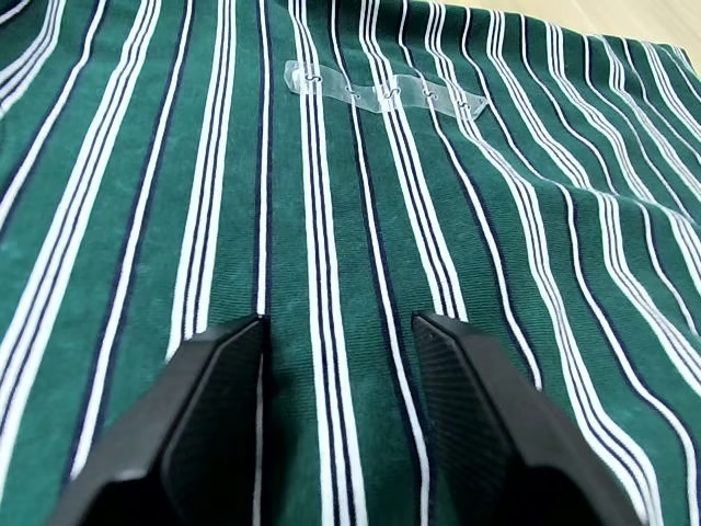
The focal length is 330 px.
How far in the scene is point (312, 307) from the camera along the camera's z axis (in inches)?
4.03

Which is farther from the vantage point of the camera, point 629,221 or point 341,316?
point 629,221

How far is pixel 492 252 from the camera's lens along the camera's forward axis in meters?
0.119

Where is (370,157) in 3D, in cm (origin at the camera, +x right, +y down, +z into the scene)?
(0.9, -5.3, 13.8)

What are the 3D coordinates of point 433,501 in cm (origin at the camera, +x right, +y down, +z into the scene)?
(2.2, 5.5, 8.5)

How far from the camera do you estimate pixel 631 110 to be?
0.200m

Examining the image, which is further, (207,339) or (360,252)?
(360,252)

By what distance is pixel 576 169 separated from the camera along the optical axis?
161 mm

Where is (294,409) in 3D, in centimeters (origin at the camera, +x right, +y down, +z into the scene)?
(-1.5, 3.4, 9.1)

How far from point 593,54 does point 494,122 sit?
4.36 inches

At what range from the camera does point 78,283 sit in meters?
0.092

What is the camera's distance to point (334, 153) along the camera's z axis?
0.135m

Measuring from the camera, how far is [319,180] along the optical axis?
0.416 feet

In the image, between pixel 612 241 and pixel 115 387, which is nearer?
pixel 115 387

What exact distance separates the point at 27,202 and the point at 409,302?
0.399 feet

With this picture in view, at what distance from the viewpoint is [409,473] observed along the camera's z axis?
8.5 centimetres

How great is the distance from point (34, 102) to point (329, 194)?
0.367 feet

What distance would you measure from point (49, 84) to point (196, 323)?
0.115m

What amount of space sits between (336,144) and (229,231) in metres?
0.061

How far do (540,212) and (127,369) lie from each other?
0.148 meters

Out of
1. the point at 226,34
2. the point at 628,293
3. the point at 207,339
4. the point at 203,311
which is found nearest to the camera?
the point at 207,339

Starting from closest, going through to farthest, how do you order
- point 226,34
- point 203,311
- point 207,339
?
point 207,339 < point 203,311 < point 226,34

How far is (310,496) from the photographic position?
0.080 metres
